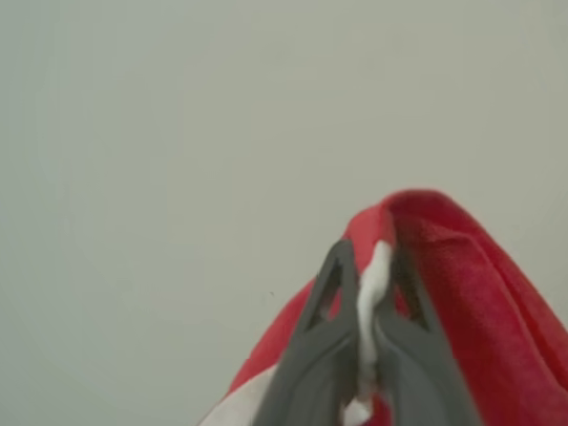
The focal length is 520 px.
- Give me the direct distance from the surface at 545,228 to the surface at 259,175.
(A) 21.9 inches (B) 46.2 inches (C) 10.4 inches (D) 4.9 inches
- (C)
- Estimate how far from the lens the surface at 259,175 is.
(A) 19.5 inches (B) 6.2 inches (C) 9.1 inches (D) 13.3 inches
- (A)
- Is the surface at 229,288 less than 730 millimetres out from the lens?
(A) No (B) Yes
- (B)
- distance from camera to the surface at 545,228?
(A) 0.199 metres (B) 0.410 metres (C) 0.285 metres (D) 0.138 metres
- (B)
